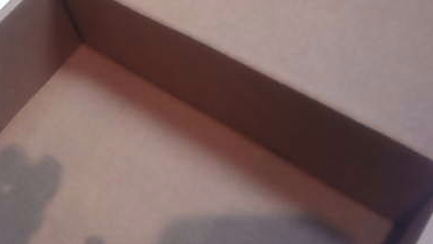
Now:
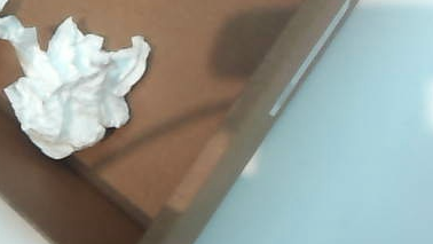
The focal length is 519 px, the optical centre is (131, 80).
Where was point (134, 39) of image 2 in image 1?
out of view
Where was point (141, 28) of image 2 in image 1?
out of view
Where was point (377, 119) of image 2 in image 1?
out of view
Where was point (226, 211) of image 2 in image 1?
out of view
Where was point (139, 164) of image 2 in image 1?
out of view
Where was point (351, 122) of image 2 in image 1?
out of view
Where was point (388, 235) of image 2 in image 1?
out of view
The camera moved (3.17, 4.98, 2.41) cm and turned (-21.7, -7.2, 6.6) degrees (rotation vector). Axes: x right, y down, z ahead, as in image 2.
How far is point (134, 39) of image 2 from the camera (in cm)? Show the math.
Match in image 1: out of view, so can't triangulate
Depth ≈ 21.0 cm
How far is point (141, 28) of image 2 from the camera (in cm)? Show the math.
Match in image 1: out of view, so can't triangulate
Depth ≈ 21.8 cm
